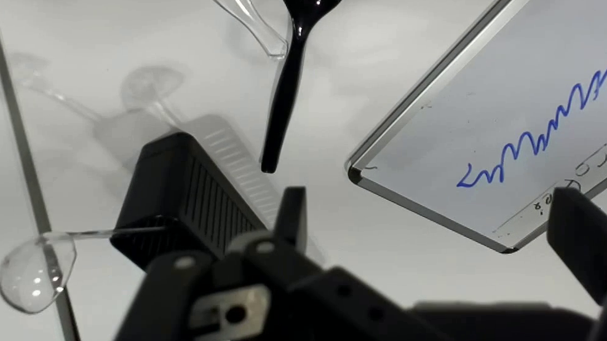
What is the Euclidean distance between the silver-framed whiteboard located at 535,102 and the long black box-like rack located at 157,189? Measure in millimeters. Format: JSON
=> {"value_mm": 359}
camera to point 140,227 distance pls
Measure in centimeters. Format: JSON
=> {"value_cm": 35.2}
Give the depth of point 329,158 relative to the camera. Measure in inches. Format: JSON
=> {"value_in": 18.7}
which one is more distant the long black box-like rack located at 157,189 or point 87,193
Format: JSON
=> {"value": "point 87,193"}
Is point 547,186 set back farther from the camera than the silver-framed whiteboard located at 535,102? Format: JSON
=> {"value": true}
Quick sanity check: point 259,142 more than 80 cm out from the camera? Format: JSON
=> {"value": false}
